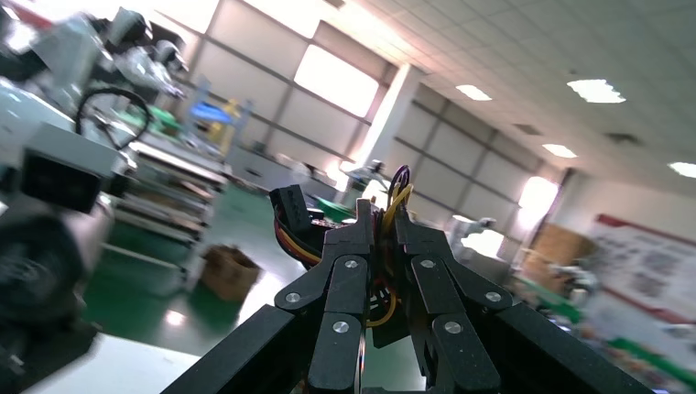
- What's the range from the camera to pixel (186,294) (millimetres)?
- 2816mm
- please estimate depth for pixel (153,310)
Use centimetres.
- 246.5cm
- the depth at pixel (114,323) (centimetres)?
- 219.3cm
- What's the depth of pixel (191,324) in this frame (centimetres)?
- 248.8cm
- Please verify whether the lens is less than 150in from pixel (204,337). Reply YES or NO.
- YES
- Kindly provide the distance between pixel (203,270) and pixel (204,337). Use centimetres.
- 76.4cm
